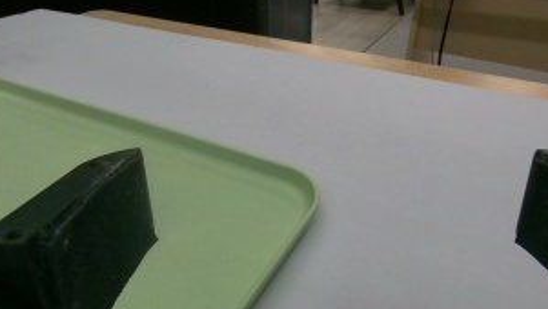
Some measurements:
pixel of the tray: (19,142)
